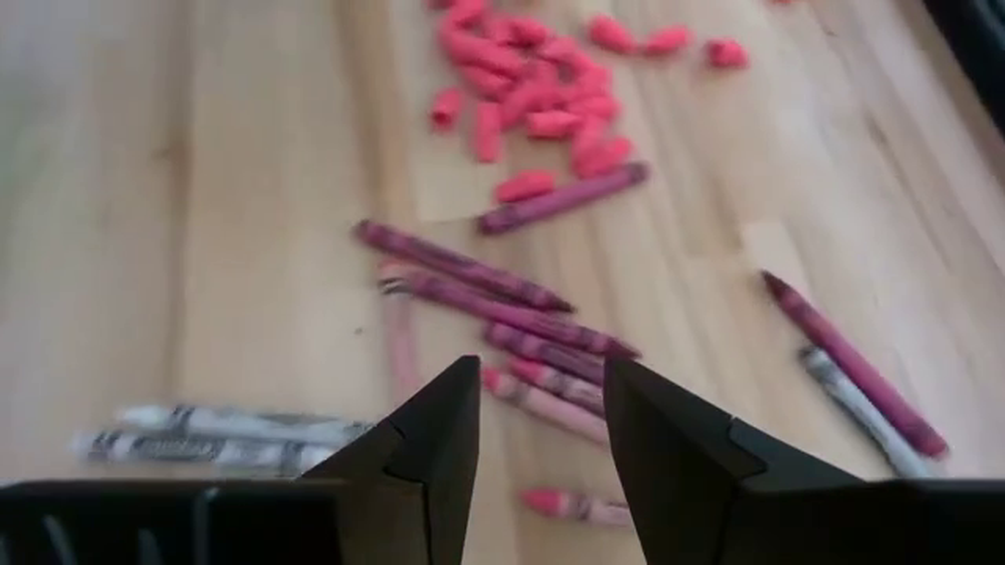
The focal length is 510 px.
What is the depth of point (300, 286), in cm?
19.8
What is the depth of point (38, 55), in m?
0.227
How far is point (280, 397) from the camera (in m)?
0.182
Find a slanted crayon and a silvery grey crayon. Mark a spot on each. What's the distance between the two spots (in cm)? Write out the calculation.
Slanted crayon: pixel (431, 287), depth: about 19.5 cm
Silvery grey crayon: pixel (228, 422), depth: about 17.1 cm
Difference across the image: about 7.9 cm
Depth difference = 19.5 - 17.1 = 2.4 cm
Distance = sqrt(difference across the image^2 + depth difference^2) = sqrt(7.9^2 + 2.4^2) = 8.3 cm
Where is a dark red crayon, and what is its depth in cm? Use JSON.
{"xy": [807, 319], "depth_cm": 20.4}
